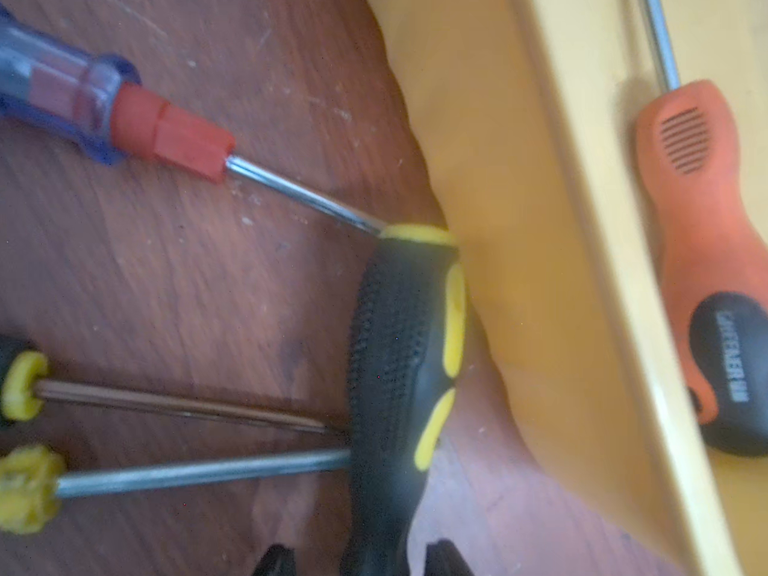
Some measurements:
Two claims: the orange-and-black screwdriver at (720, 252) is to the left of the black-and-yellow screwdriver at (397, 390), or the orange-and-black screwdriver at (720, 252) is to the right of the black-and-yellow screwdriver at (397, 390), from the camera's view. Which direction appears in the true claim: right or left?
right
Would the orange-and-black screwdriver at (720, 252) have a smaller row number than the black-and-yellow screwdriver at (397, 390) in an image array where row 0 is the top?
yes
Of the orange-and-black screwdriver at (720, 252) and the black-and-yellow screwdriver at (397, 390), how many sit further right in the photo than the black-and-yellow screwdriver at (397, 390): none or one?
one
